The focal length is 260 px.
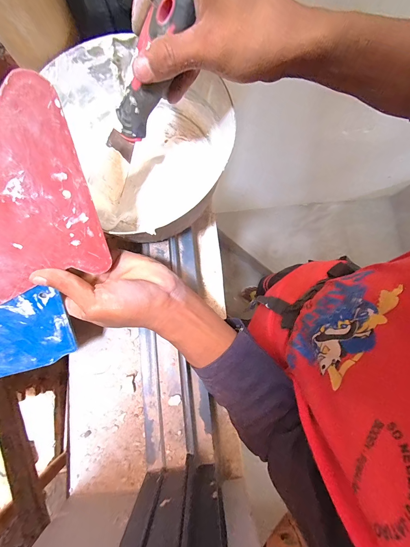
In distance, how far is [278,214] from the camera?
125.9cm

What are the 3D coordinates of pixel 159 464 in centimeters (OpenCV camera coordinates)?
(-4.7, 19.6, 27.0)

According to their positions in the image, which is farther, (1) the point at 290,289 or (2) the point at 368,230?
(2) the point at 368,230

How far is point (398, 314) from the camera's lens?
0.720 ft

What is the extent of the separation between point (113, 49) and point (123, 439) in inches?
16.25

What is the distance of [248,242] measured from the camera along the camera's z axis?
4.041 feet

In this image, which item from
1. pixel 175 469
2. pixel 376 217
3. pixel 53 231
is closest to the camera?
pixel 53 231

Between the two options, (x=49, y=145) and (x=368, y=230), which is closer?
(x=49, y=145)

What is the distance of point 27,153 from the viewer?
6.74 inches

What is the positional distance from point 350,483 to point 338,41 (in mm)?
304

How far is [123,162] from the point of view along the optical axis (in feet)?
0.832

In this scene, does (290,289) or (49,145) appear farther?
(290,289)

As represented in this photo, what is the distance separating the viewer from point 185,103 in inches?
11.49

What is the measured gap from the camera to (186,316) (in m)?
0.238

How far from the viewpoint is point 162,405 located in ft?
0.922

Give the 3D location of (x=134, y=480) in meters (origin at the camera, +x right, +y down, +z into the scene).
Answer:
(-0.082, 0.243, 0.309)

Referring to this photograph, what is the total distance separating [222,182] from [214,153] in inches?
32.34

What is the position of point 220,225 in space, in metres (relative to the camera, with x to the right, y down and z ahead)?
(0.072, -0.223, 1.231)

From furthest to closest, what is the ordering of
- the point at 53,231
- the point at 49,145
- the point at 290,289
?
the point at 290,289 > the point at 53,231 > the point at 49,145

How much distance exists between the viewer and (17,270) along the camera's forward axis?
0.216 meters

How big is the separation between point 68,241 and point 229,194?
3.231 feet

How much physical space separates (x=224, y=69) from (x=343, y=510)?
0.310 m

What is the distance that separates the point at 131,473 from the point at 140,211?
0.305 metres
